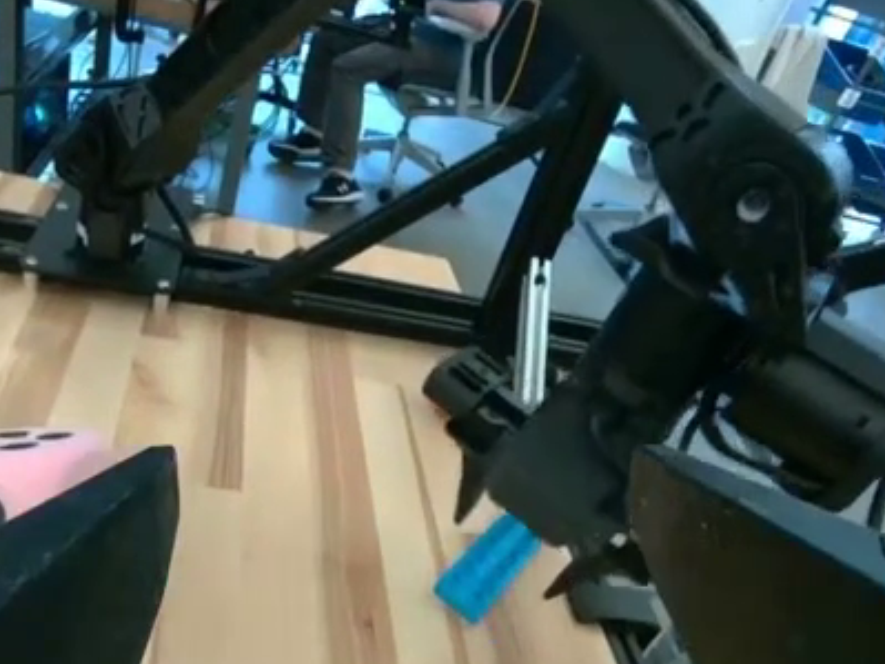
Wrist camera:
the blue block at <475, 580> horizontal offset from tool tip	67 millimeters right
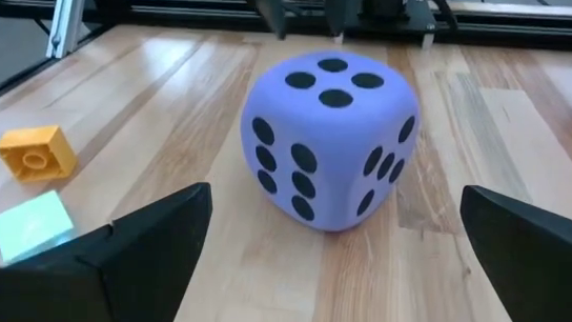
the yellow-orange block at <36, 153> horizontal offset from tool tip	186 millimeters left
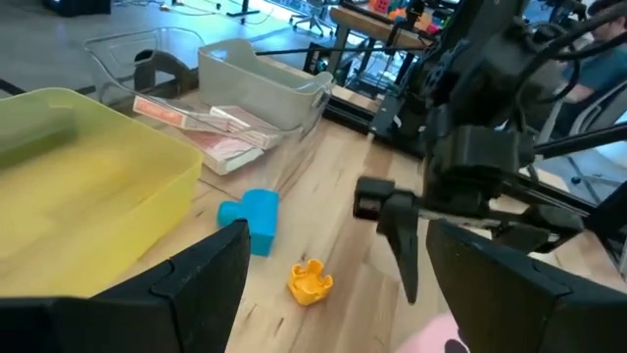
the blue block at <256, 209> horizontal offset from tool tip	70 millimeters left
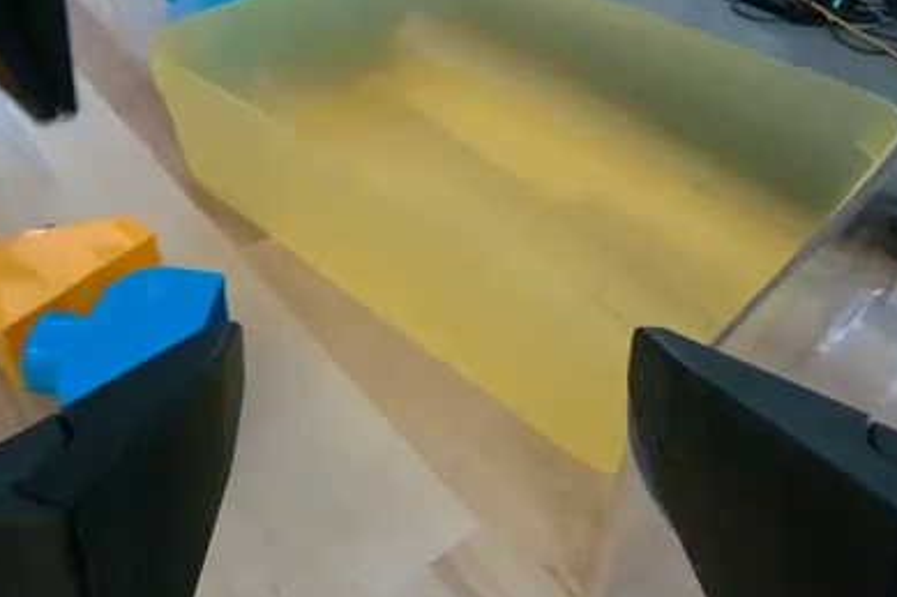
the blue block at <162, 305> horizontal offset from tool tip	79 millimeters left
